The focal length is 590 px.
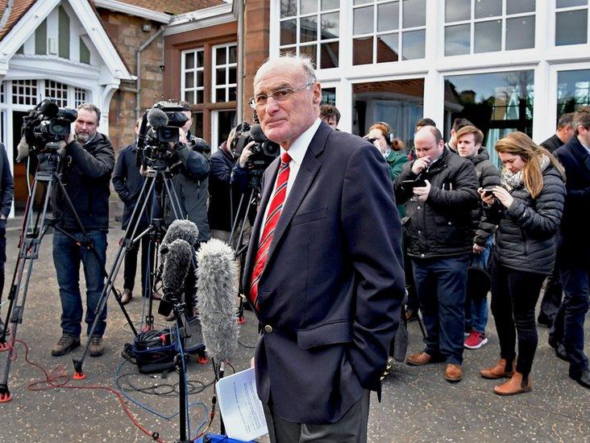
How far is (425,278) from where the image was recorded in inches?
173

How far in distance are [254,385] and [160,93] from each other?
12.6 metres

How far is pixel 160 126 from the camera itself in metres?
3.78

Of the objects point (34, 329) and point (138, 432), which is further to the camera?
point (34, 329)

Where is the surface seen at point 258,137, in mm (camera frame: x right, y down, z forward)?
(-290, -661, 4624)

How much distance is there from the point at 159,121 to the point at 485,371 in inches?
112

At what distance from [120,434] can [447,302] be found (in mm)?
2359

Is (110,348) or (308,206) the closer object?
(308,206)

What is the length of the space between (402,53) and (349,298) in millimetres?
6562

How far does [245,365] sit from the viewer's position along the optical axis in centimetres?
444

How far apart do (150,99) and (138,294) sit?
810cm

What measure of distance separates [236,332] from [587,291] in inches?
118

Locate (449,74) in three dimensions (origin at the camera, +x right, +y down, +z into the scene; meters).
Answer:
(1.95, -1.86, 7.47)

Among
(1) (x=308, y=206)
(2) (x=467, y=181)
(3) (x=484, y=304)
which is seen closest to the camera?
(1) (x=308, y=206)

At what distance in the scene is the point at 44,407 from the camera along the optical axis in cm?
363

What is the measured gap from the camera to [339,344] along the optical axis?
178 cm

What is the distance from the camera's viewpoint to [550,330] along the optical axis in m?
4.97

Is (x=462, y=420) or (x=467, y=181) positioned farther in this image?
(x=467, y=181)

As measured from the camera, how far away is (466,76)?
739 cm

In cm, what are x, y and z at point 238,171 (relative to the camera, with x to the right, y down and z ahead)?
(-51, -45, 526)

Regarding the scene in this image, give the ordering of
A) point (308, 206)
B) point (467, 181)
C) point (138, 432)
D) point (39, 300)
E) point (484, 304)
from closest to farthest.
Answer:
point (308, 206) → point (138, 432) → point (467, 181) → point (484, 304) → point (39, 300)

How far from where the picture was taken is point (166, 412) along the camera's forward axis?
11.7 ft

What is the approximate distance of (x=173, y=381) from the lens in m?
4.09
